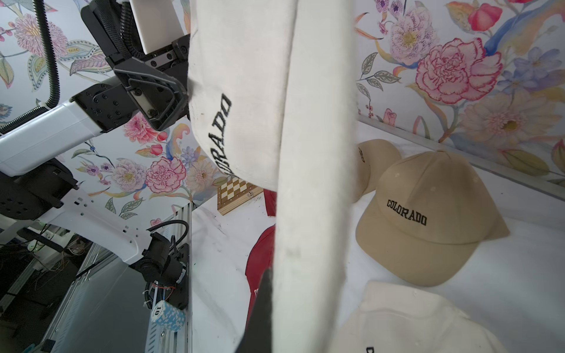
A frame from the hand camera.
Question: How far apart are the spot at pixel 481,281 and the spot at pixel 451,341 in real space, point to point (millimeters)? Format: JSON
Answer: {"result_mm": 160}

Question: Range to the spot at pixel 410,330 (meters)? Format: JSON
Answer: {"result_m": 0.231}

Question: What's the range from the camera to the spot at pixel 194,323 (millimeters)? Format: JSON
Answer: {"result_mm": 457}

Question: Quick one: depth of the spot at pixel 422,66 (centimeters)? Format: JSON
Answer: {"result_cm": 45.8}

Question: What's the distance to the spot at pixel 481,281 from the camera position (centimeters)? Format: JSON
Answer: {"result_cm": 29.5}

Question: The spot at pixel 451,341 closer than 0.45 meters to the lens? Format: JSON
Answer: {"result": true}

